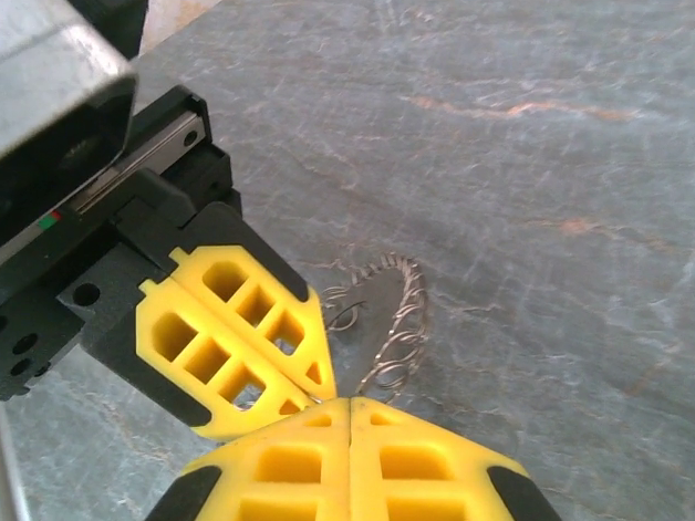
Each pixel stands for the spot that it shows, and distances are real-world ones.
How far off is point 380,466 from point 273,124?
375 mm

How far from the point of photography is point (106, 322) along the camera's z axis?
107 mm

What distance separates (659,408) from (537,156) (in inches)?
6.78

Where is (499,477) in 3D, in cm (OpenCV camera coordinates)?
(2.2, 3.1, 6.1)

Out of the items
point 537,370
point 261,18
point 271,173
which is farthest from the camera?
point 261,18

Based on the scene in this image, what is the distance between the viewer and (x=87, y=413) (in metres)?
0.289

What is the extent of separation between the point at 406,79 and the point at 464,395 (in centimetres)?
27.7

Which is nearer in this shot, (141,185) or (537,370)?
(141,185)

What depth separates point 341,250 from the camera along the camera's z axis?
0.989ft

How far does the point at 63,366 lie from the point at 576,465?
1.098 feet

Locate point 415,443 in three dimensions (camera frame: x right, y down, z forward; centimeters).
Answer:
(1.1, 3.0, 7.1)

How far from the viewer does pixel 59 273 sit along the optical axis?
0.110m

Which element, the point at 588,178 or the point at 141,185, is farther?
the point at 588,178

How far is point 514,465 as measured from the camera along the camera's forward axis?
65mm

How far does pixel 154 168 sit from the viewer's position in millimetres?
135

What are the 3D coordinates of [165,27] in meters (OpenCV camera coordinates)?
(-0.258, -0.332, 0.609)

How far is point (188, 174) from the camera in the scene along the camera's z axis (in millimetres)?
151

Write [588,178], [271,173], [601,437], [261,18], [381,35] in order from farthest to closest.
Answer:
1. [261,18]
2. [381,35]
3. [271,173]
4. [588,178]
5. [601,437]

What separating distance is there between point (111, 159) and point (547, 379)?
217 millimetres

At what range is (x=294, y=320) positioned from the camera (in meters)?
0.129

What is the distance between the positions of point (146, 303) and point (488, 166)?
10.14 inches

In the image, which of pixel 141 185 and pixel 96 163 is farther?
pixel 141 185

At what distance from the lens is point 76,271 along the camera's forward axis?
0.377 feet
